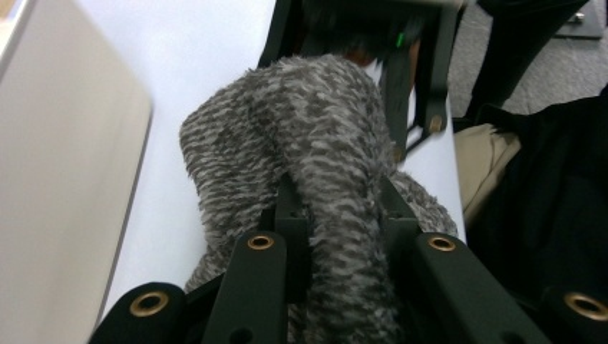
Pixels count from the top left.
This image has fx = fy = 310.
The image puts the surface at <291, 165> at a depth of 85 mm.
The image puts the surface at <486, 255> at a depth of 328 mm.
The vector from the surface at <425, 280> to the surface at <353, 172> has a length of 30 mm.
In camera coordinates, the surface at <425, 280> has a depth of 63 mm.
